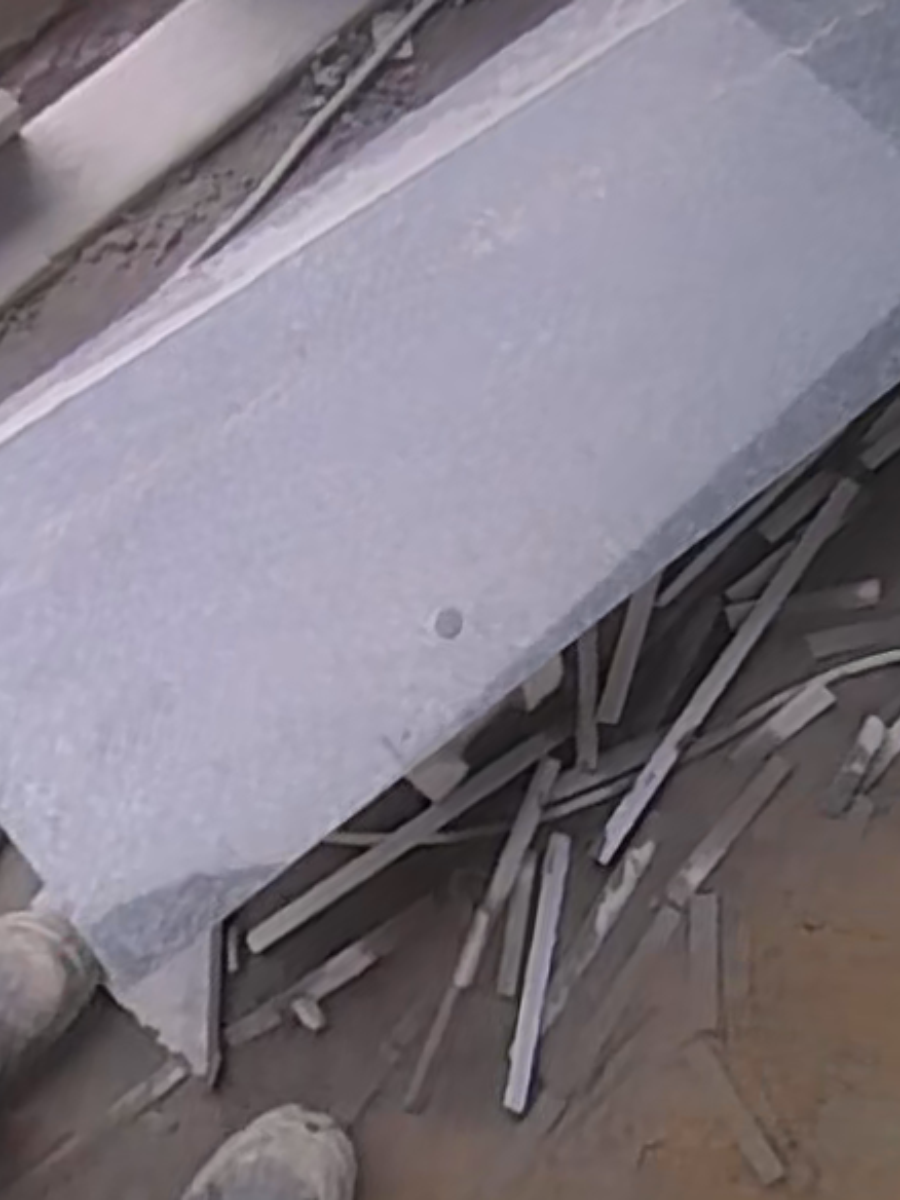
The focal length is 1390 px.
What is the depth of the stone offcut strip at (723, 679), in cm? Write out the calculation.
Endpoints: (855, 480), (596, 860)
Real size ≈ 37.1 cm
Apparent size = sqrt((855 - 596)^2 + (860 - 480)^2) = 460 px
Depth = focal length * real size / apparent size = 1390 * 37.1 / 460 = 112.1 cm
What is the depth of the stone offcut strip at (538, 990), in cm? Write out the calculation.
Endpoints: (563, 832), (511, 1114)
Real size ≈ 21.9 cm
Apparent size = sqrt((563 - 511)^2 + (1114 - 832)^2) = 287 px
Depth = focal length * real size / apparent size = 1390 * 21.9 / 287 = 106.1 cm
